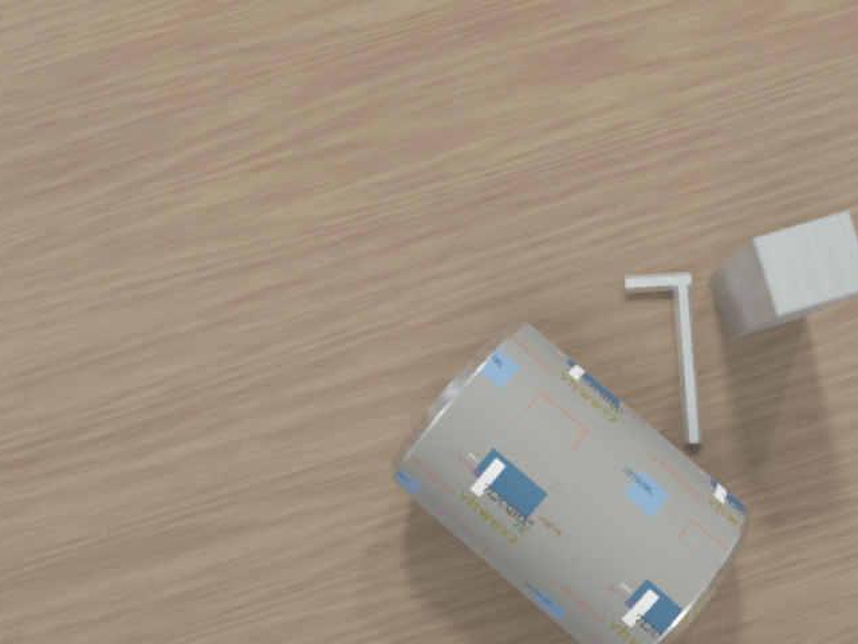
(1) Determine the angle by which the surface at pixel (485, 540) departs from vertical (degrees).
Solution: 37
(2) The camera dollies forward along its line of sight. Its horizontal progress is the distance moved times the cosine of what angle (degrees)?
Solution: 82
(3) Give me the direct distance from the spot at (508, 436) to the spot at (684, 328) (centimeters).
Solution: 10.4
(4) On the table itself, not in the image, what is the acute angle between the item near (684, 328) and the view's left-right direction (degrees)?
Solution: 87
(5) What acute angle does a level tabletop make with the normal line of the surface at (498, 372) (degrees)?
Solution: 64
